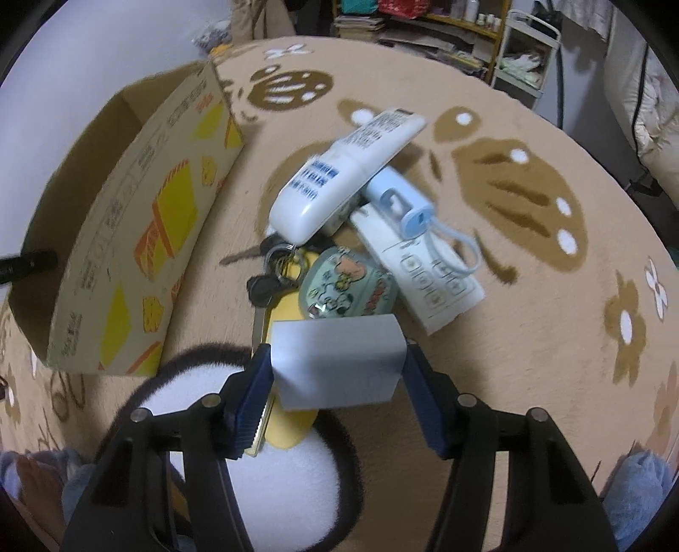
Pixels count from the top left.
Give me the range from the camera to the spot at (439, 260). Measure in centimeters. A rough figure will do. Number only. 17
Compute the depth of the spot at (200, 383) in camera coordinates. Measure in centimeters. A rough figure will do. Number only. 17
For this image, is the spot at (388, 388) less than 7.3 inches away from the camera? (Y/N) Y
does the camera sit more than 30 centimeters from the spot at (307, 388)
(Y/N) N
